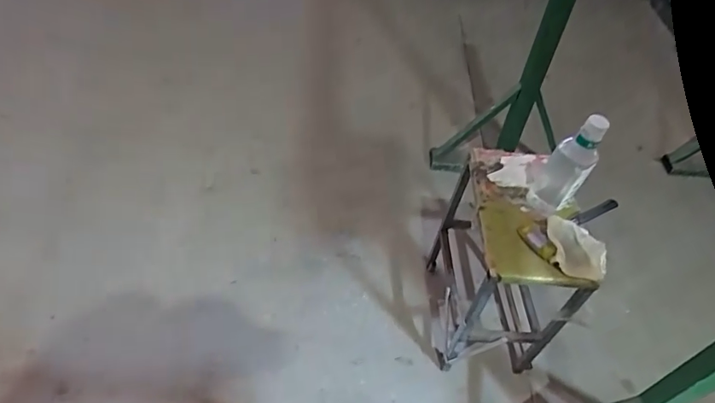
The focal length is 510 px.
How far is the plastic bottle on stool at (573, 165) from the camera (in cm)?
100.5
